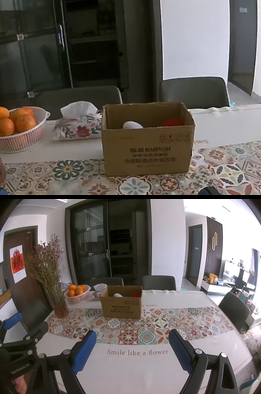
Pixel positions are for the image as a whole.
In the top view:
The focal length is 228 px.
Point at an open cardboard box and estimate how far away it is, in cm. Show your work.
Position in the image: (146, 148)
Edge pixels: (101, 141), (193, 136)
Size in the image = √((193 − 101)² + (141 − 136)²) = 92 px
True size ≈ 23.0 cm
Depth = focal length × true size ÷ size in the image = 228 × 23.0 ÷ 92 = 57.0 cm
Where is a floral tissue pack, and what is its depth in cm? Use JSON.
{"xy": [78, 123], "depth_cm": 79.8}
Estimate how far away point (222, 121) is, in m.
0.828
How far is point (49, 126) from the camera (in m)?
0.924
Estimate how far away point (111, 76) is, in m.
2.049
